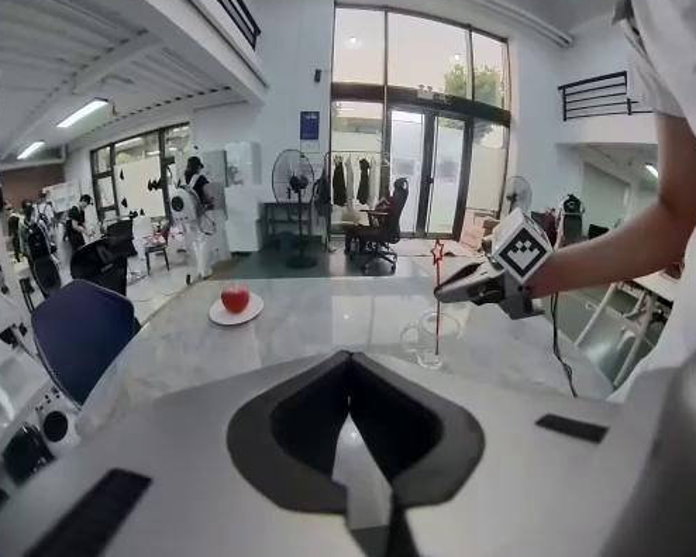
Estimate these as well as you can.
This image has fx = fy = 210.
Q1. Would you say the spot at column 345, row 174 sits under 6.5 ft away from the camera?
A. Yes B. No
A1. B

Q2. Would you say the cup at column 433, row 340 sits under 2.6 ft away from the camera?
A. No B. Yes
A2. B

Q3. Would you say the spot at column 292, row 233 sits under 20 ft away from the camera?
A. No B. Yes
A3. B

